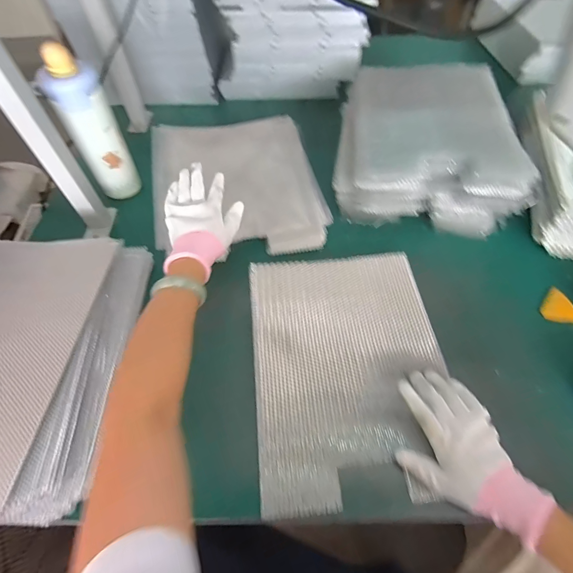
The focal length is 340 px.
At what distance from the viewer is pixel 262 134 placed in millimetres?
734

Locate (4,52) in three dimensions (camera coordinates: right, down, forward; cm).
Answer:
(-32.3, -26.8, 39.0)

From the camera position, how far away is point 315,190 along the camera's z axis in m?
0.64

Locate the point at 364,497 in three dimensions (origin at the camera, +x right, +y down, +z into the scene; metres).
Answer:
(0.086, 0.231, 0.373)

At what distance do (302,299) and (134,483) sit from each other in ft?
1.05

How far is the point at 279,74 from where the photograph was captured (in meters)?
0.80

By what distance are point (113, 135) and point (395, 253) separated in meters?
0.51

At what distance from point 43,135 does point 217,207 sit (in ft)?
0.83

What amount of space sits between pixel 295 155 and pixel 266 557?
0.69m

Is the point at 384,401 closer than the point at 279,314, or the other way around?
the point at 384,401

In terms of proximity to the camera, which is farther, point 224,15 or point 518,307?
point 224,15

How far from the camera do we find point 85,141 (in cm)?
55.1

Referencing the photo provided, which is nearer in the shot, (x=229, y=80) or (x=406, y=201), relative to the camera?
(x=406, y=201)

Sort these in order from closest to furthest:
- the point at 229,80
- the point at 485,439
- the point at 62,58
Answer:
the point at 485,439
the point at 62,58
the point at 229,80

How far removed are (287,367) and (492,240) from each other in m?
0.40

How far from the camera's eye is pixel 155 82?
77.3cm

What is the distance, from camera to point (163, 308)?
1.109 feet

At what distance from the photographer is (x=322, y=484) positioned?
0.38 metres

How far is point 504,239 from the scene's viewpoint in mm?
564

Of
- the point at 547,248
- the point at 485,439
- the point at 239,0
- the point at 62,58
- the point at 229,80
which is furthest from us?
the point at 229,80

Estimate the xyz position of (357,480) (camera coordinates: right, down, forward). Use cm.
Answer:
(7.9, 21.8, 38.2)

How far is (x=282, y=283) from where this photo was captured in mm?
520

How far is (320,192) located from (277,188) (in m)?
0.08
